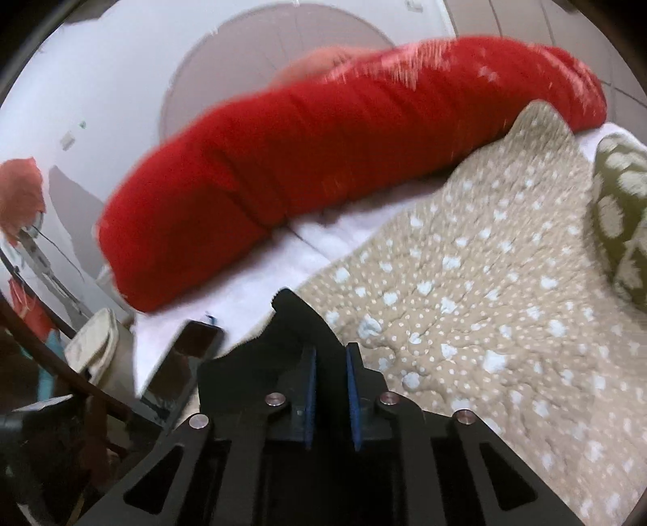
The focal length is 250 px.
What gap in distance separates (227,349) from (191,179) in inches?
6.68

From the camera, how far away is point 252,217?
0.843 feet

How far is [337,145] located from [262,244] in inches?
6.19

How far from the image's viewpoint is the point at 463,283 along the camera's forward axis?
17.9cm

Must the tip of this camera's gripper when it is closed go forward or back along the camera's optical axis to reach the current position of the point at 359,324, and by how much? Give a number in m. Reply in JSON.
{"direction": "forward", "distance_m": 0.055}

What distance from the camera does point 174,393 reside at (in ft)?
0.607

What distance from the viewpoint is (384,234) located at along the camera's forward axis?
23.1 cm

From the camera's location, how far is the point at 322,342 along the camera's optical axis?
0.125m

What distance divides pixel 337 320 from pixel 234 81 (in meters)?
1.122

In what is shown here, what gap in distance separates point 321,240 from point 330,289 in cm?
7.7

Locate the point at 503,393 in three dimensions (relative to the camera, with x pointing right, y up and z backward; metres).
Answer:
(0.111, -0.066, -0.116)

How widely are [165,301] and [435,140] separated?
0.385 m

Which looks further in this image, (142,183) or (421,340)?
(142,183)

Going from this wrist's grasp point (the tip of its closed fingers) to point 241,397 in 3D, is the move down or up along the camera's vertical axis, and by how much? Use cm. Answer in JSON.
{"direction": "down", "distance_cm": 3.5}

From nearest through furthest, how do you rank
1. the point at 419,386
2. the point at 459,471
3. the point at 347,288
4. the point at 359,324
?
1. the point at 459,471
2. the point at 419,386
3. the point at 359,324
4. the point at 347,288

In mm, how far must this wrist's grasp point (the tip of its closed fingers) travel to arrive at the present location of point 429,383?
70

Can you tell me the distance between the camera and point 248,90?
783mm

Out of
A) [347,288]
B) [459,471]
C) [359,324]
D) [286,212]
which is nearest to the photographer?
[459,471]

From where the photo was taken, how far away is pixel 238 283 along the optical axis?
282 mm

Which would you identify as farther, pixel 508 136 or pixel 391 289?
pixel 508 136

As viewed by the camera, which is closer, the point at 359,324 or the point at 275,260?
the point at 359,324

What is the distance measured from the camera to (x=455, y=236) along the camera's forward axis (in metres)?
0.210

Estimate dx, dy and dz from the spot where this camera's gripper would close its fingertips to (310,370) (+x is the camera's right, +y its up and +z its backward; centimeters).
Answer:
(-0.7, 0.3, 3.2)

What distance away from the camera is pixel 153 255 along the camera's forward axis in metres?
0.228

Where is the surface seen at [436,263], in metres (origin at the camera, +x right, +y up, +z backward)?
(0.095, 0.021, -0.199)

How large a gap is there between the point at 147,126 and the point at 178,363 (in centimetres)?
108.5

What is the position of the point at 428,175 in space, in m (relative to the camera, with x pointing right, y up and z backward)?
(0.140, 0.151, -0.294)
